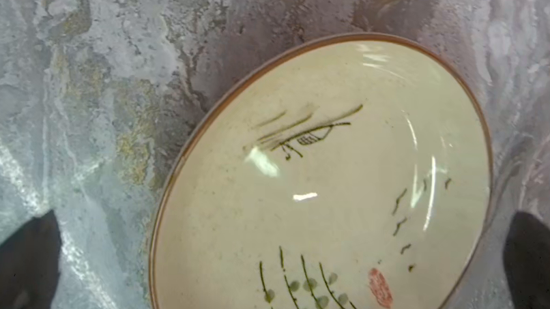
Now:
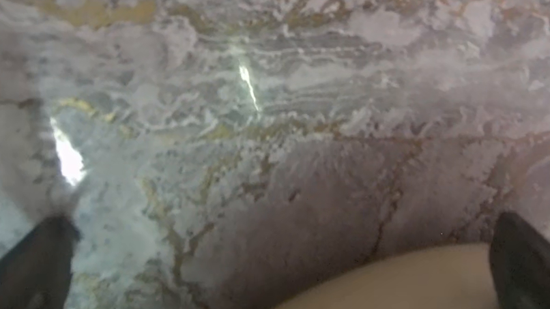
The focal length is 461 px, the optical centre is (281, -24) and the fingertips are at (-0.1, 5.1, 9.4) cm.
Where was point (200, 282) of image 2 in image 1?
[202, 91]
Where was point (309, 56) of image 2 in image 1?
out of view
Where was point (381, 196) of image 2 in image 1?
[291, 32]
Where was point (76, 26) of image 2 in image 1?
out of view
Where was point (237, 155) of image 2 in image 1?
[207, 1]
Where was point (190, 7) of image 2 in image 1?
out of view
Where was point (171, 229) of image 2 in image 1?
[182, 50]
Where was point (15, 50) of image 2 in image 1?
out of view
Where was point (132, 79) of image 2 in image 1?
out of view
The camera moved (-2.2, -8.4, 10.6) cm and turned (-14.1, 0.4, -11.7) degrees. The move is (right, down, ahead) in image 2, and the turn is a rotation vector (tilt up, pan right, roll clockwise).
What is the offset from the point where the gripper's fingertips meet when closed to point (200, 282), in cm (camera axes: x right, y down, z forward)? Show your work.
Match in image 1: (202, 91)
Lens distortion: small
With the camera's turn undone = (202, 91) rotated by (14.1, -0.4, 11.7) degrees = (191, -42)
Parallax in y = -42 - 282 = -324 px
Pixels from centre = -42 - (-24) = -18 px
Depth = (focal length × move down - pixels from centre × move ahead) / parallax = (461 × (-8.4) - (-18) × 10.6) / (-324) = (-3872.4 - (-190.8)) / (-324) = -3681.6 / (-324) = 11.4 cm
Right of the camera ≈ -2.0 cm
Down from the camera ≈ 7.1 cm
From the fingertips = (right, down, depth) - fingertips = (-2.0, 7.1, 11.4) - (-0.1, 5.1, 9.4) = (-1.9, 2.0, 2.0) cm
Between the fingers? no
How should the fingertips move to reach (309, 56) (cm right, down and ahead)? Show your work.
Match in image 1: out of view, so can't triangulate
Estimated depth ≈ 9.2 cm
Right of the camera = (x - centre x) × depth / focal length = (309 - 281) × 9.2 / 461 = 0.6 cm
Down from the camera = (y - centre y) × depth / focal length = (56 - (-24)) × 9.2 / 461 = 1.6 cm
From the fingertips = (right, down, depth) - fingertips = (0.6, 1.6, 9.2) - (-0.1, 5.1, 9.4) = (0.7, -3.5, -0.2) cm
Between the fingers? no
